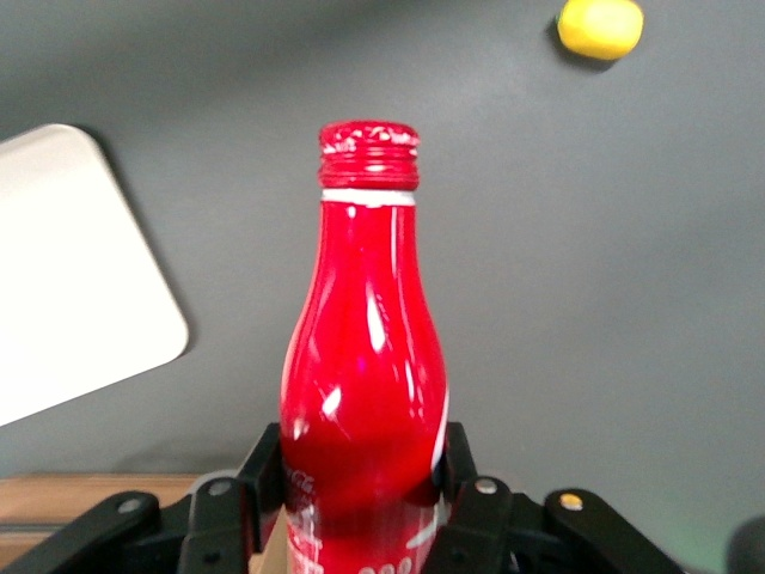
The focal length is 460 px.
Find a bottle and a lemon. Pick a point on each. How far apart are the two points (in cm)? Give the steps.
Bottle: pixel (365, 395), depth: about 11.9 cm
Lemon: pixel (595, 29), depth: about 43.3 cm
Gap in the image plane: about 34.1 cm
Depth gap = 43.3 - 11.9 = 31.4 cm
Total distance = sqrt(gap in the image plane^2 + depth gap^2) = sqrt(34.1^2 + 31.4^2) = 46.4 cm
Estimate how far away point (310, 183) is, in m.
0.49
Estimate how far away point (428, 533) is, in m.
0.14
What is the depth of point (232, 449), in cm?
54.6
